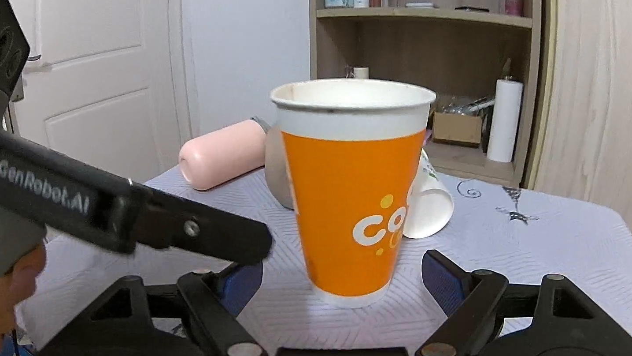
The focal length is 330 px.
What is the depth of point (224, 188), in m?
0.36
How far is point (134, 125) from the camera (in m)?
1.15
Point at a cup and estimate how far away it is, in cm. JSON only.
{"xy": [353, 136], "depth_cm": 14.8}
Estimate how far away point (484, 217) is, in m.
0.30
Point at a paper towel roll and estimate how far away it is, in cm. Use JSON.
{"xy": [507, 106], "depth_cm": 61.2}
